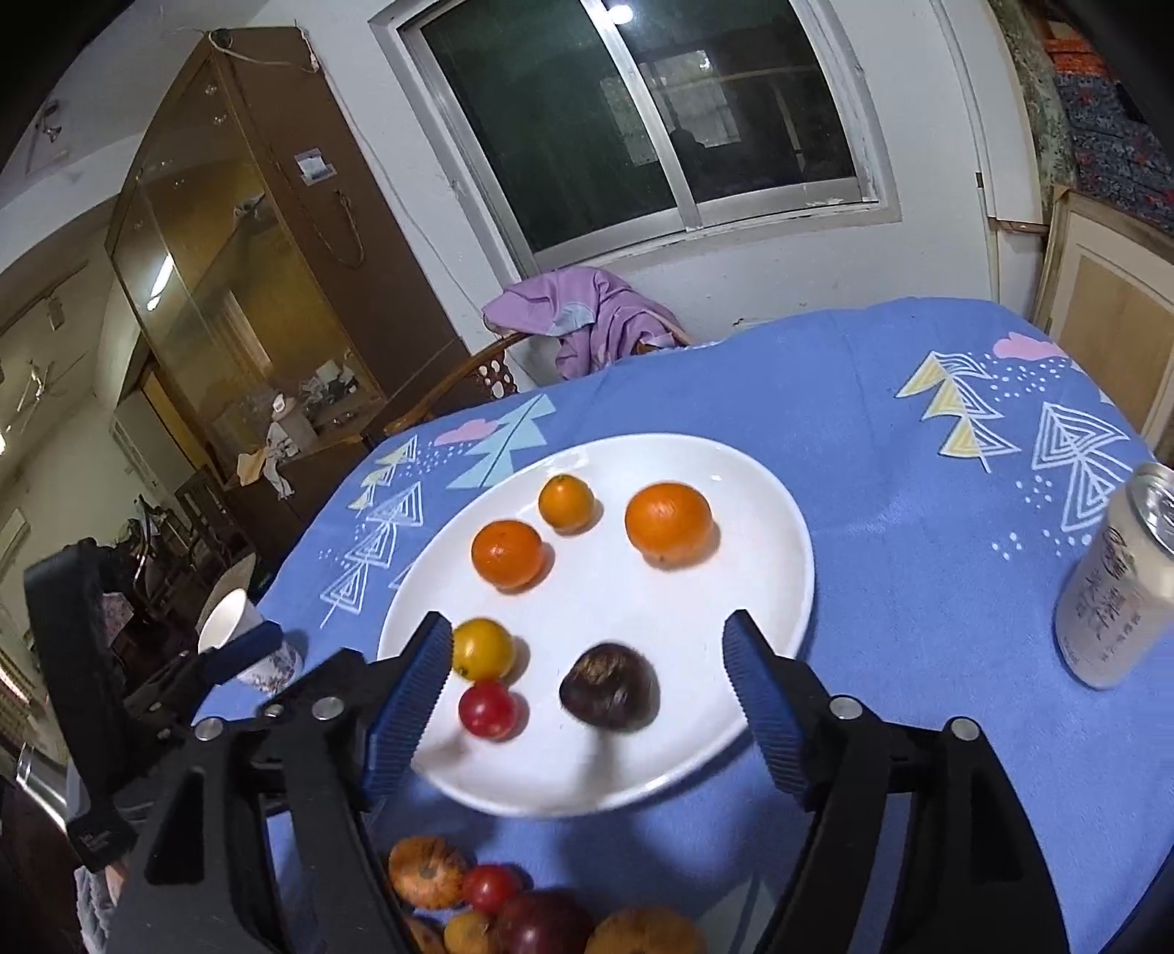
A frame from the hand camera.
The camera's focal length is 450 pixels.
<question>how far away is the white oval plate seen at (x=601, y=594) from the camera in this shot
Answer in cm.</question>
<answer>26.3 cm</answer>
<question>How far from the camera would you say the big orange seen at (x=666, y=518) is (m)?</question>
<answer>0.236 m</answer>
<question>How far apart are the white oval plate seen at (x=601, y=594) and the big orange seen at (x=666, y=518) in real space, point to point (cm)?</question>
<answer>6.3 cm</answer>
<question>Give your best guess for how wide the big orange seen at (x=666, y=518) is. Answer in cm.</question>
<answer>4.8 cm</answer>
